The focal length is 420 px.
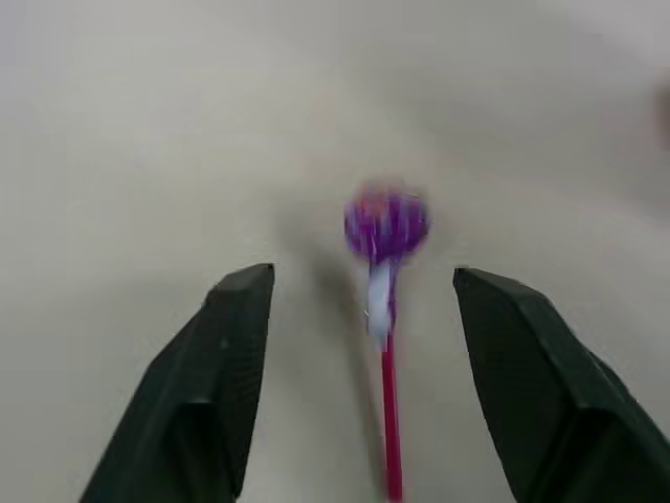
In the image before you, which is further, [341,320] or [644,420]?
[341,320]

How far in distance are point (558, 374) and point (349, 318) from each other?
0.223 feet

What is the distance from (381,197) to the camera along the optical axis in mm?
125

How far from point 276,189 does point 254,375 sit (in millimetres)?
73

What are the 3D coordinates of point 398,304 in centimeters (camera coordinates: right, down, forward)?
(2.0, 1.5, 12.7)

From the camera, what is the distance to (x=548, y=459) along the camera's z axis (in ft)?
0.208

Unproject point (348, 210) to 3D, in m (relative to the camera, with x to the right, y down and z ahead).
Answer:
(0.004, -0.013, 0.126)

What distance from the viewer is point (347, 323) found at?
4.76 inches

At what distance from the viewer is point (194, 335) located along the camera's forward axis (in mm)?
68

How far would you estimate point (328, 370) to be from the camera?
11.1 centimetres

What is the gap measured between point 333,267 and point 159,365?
0.068 meters

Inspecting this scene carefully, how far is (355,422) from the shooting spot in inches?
4.19

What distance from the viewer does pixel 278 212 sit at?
5.25 inches

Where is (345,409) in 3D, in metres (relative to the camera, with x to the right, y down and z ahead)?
(0.003, 0.040, 0.107)

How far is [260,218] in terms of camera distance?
0.432 feet

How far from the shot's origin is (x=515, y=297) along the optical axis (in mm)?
74

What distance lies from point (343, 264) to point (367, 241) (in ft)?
0.040

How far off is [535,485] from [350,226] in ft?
0.259
